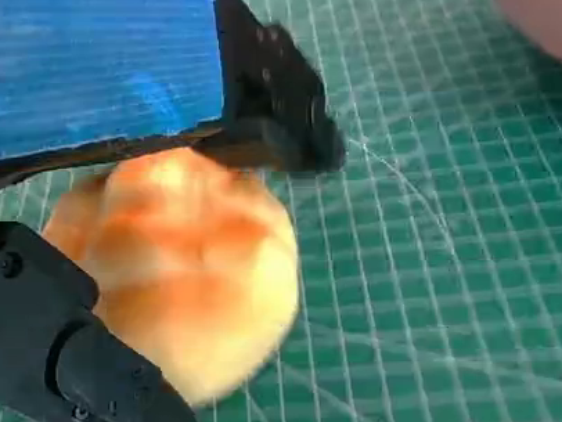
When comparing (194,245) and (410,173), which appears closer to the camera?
(194,245)

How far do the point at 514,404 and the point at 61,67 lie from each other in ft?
0.460

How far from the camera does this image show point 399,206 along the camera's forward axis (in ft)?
0.617

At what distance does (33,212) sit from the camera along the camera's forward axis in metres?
0.203

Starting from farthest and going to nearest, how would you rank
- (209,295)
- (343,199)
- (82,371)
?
(343,199) > (209,295) > (82,371)

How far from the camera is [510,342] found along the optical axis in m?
0.158

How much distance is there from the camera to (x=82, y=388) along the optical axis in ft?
0.288

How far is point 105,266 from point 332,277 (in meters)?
0.075

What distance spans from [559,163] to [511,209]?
2.6cm

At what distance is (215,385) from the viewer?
0.136 meters

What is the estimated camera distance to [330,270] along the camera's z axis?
177 mm

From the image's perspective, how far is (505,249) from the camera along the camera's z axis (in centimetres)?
17.5

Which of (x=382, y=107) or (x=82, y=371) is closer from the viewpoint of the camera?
(x=82, y=371)

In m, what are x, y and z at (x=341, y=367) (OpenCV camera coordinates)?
(0.017, 0.045, 0.158)

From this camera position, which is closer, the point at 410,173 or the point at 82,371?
the point at 82,371

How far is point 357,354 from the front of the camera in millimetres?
160

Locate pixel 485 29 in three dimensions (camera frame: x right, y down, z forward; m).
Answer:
(0.085, -0.076, 0.236)

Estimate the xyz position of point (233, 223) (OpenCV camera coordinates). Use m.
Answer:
(-0.012, 0.003, 0.138)

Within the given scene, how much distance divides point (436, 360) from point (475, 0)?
16.8 centimetres

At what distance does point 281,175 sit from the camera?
0.201m

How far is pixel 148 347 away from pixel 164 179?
1.70 inches

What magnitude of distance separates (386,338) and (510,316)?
0.117 ft

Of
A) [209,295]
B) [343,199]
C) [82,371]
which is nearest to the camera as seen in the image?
[82,371]
